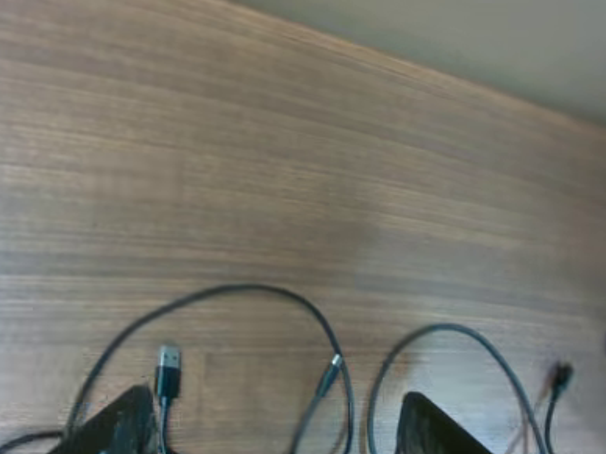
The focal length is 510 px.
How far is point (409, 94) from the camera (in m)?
0.472
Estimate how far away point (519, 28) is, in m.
0.466
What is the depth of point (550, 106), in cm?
58.3
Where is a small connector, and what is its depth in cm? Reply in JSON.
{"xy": [169, 358], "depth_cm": 30.3}
